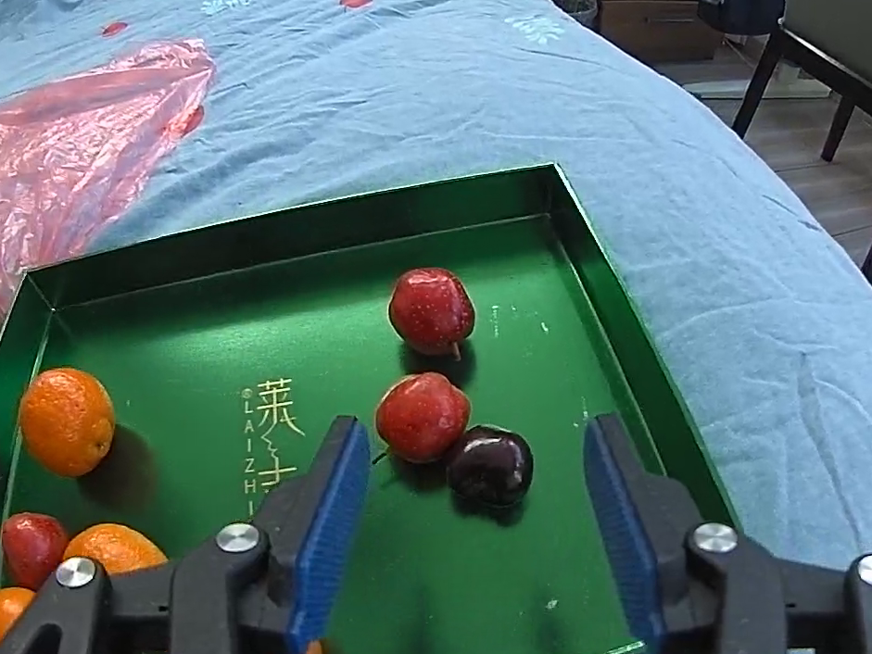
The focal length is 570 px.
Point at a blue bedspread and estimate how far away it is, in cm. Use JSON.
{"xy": [376, 58], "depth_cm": 46.8}
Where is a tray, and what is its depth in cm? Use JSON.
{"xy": [226, 343], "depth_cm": 24.7}
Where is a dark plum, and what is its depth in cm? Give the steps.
Pixel: (489, 468)
Opposite edges: (446, 455), (531, 478)
Apparent size = √((531 − 446)² + (478 − 455)²) = 88 px
Actual size ≈ 3.0 cm
Depth = focal length × actual size ÷ apparent size = 570 × 3.0 ÷ 88 = 19.4 cm
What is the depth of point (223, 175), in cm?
34.0
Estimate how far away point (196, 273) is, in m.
0.27
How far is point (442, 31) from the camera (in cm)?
52.1
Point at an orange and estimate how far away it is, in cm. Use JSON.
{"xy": [67, 418], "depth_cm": 17.8}
